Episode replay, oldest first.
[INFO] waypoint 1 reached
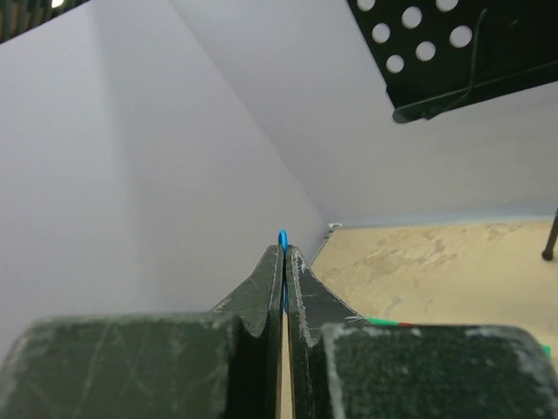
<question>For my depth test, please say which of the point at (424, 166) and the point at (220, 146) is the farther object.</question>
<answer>The point at (220, 146).</answer>
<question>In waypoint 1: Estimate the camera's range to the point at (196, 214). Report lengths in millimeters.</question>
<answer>The depth is 986 millimetres.</answer>
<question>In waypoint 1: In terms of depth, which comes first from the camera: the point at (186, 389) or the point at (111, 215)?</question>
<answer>The point at (186, 389), I think.</answer>
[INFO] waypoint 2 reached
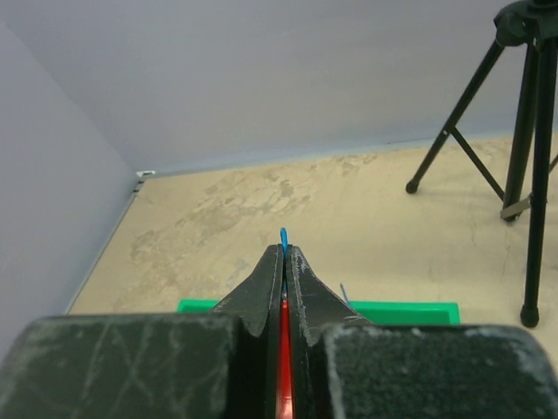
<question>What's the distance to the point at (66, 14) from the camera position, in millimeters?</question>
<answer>That's 649 millimetres.</answer>
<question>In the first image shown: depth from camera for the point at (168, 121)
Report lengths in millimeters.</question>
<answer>Depth: 955 millimetres.</answer>
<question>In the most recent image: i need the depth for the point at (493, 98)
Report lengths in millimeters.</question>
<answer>Maybe 588 millimetres.</answer>
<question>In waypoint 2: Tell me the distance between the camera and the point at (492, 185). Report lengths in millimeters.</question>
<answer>Looks like 478 millimetres.</answer>
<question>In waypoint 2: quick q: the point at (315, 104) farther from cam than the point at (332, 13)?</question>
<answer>yes</answer>
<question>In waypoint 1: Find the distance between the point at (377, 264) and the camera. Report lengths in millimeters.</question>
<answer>Looks like 954 millimetres.</answer>
